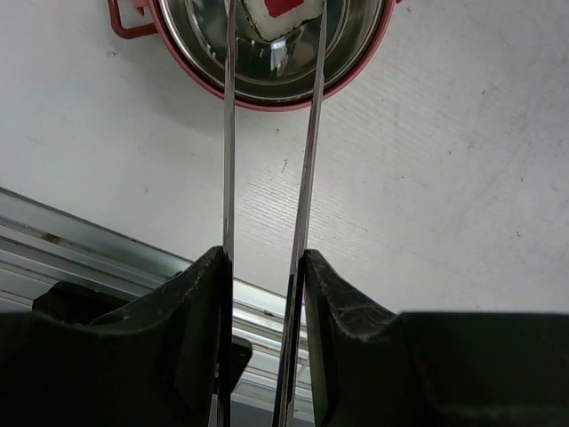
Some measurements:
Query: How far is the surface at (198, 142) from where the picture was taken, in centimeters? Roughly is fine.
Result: 28 centimeters
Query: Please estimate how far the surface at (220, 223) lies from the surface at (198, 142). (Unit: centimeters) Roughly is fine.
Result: 7 centimeters
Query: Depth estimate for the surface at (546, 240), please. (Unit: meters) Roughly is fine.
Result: 0.35 meters
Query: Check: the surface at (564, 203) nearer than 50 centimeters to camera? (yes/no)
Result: Yes
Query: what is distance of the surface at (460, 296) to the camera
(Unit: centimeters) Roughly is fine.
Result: 37 centimeters
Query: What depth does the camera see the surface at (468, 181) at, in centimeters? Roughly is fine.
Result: 32 centimeters
